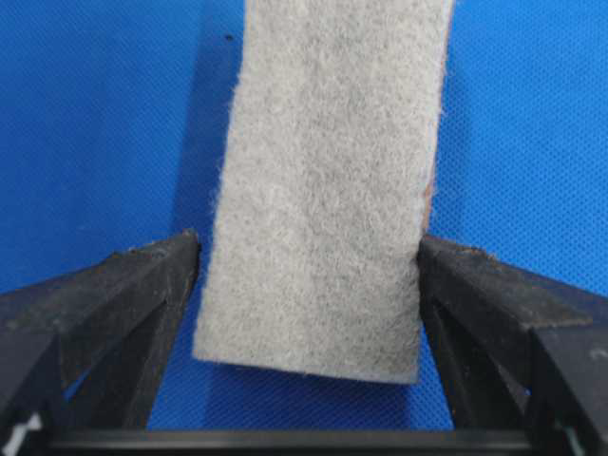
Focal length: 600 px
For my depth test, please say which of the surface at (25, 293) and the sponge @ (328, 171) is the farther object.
sponge @ (328, 171)

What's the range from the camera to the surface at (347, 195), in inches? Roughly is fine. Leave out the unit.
6

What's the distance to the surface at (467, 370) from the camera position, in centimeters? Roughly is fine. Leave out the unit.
13

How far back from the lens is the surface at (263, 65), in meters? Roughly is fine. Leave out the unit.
0.15

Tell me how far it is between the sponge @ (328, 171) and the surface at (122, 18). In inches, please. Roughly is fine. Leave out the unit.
4

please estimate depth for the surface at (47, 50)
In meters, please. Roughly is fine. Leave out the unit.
0.21

